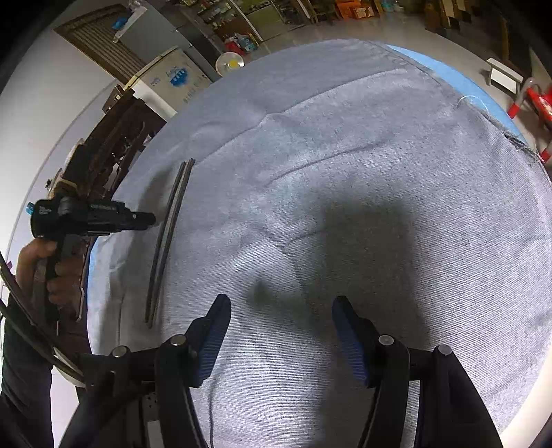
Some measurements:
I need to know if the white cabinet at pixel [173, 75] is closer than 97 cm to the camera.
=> No
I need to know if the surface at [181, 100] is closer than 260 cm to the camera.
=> Yes
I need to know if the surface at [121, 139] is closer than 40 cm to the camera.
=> No
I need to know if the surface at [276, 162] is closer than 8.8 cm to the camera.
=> No
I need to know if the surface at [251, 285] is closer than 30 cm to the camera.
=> Yes
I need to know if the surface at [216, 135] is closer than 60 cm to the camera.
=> Yes
